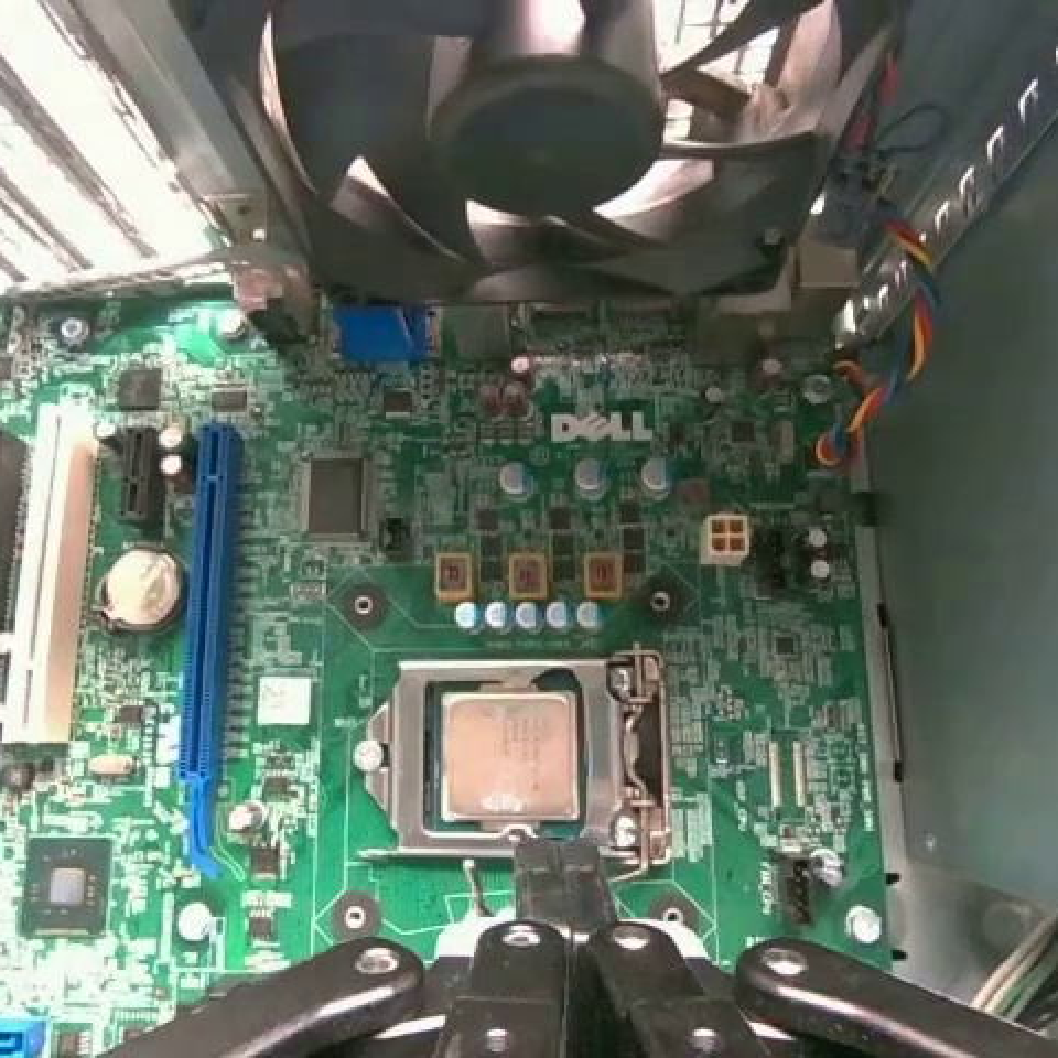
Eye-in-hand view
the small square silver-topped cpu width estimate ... 0.031 m.
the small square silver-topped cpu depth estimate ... 0.198 m.
